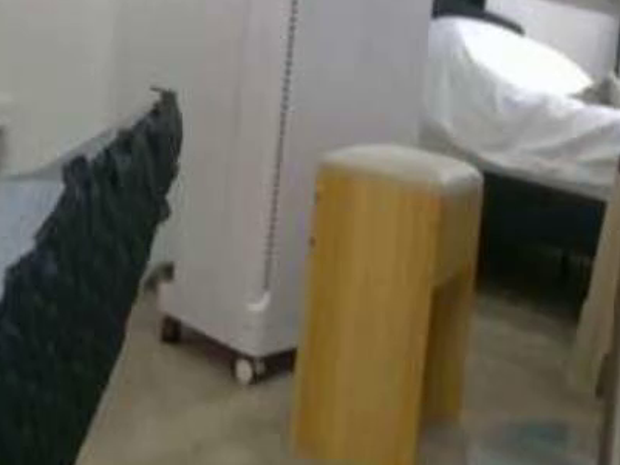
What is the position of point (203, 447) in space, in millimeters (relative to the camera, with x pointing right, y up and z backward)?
(-178, -278, -1396)

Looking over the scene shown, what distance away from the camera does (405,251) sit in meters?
1.30

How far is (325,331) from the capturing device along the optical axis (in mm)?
1382

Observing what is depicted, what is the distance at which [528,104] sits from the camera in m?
2.43

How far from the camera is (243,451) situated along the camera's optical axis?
1398 millimetres

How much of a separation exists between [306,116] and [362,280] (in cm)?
39.6

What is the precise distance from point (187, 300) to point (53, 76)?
0.52m

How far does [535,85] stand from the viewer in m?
2.49

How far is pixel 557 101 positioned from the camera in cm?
238.0

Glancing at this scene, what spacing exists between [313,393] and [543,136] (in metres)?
1.34

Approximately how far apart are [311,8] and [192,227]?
453 millimetres

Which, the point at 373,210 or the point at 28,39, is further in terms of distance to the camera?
the point at 28,39

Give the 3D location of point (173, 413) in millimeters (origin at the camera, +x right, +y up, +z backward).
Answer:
(-247, -251, -1507)

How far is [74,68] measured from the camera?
1894 millimetres

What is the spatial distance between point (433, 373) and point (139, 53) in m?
1.02

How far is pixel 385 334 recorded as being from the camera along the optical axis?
132.7 centimetres

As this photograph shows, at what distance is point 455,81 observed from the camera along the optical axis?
8.540 ft

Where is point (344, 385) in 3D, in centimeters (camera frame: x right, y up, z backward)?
(6.6, -20.2, -137.1)

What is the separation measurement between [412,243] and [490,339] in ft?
3.06
